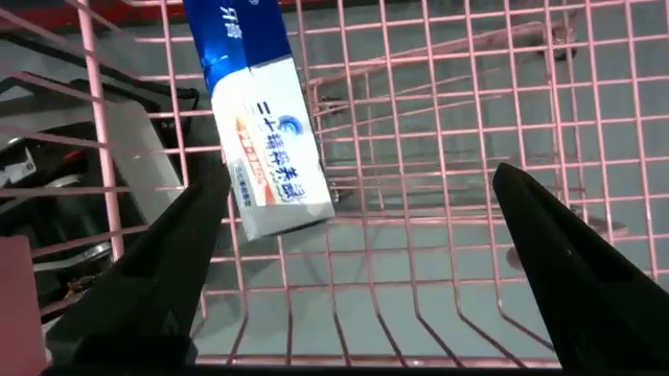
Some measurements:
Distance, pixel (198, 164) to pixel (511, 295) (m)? Around 0.75 m, point to point.
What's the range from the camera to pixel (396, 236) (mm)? Close to 821 mm.
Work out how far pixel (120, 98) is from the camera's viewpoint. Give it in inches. It's 23 in away.
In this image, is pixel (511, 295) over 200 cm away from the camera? no
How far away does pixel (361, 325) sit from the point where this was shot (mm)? Roughly 809 mm.
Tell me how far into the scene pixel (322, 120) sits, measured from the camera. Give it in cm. Around 77 cm.
